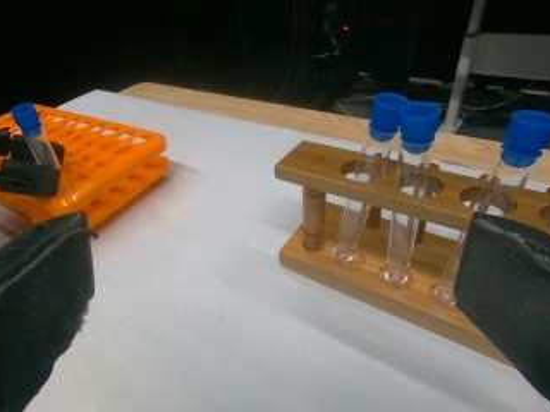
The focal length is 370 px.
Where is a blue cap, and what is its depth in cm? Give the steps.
Pixel: (531, 129)
Opposite edges: (518, 166), (540, 112)
Span in pixels = √((540 − 518)² + (166 − 112)²) = 58 px
Real span ≈ 2.2 cm
Distance = focal length × real span / span in pixels = 370 × 2.2 / 58 = 14.0 cm
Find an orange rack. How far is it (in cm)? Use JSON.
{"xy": [116, 162], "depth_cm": 32.2}
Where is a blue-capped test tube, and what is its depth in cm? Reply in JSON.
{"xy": [389, 103], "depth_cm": 17.4}
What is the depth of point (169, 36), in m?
1.502
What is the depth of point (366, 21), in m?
1.872
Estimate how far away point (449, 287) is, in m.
0.209
